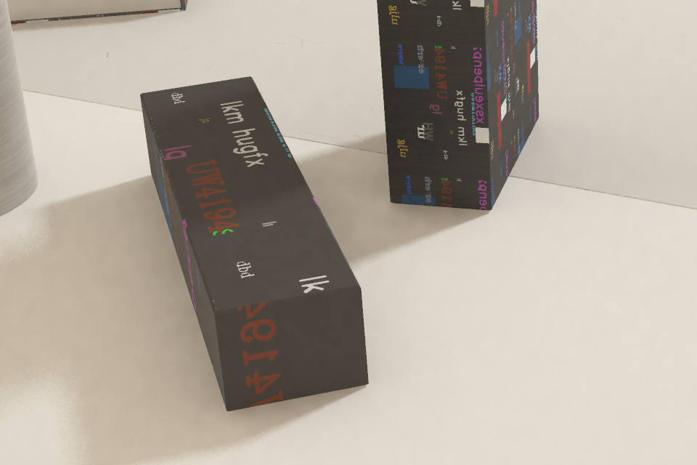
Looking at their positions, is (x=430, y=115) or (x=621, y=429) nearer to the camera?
(x=621, y=429)

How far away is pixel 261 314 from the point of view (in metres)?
0.496

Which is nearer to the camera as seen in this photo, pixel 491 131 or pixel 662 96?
pixel 491 131

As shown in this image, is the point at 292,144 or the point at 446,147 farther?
the point at 292,144

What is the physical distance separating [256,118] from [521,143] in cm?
11.2

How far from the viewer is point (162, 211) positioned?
638 millimetres

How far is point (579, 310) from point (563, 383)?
0.147 feet

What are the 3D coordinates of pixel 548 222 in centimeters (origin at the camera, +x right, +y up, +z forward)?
(7.4, 0.4, 60.7)

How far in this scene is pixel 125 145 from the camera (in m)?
0.697

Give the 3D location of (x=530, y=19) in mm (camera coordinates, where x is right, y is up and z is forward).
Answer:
(73, 86, 657)

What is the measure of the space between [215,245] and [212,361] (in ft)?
0.124

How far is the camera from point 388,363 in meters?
0.528

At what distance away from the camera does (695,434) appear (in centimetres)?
48.1

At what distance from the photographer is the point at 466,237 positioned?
60.1 centimetres

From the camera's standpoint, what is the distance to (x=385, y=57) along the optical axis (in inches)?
23.65

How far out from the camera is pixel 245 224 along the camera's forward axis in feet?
1.782

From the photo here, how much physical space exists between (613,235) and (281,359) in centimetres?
15.2
